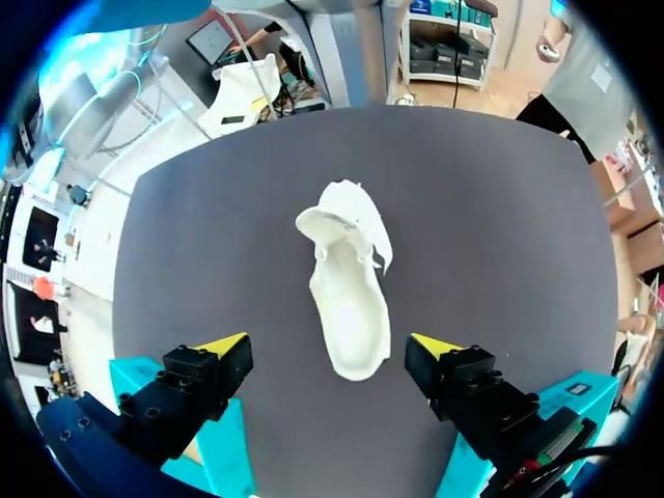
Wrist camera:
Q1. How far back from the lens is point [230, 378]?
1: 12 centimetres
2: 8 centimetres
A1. 2: 8 centimetres

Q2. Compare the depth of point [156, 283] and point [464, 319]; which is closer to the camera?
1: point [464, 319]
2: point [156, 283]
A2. 1: point [464, 319]

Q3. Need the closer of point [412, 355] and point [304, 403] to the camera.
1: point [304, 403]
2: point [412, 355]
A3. 2: point [412, 355]

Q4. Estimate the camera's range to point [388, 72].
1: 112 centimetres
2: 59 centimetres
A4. 2: 59 centimetres

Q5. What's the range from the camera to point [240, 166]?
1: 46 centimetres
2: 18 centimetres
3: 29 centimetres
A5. 1: 46 centimetres

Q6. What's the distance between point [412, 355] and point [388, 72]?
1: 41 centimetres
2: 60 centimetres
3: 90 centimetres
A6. 3: 90 centimetres

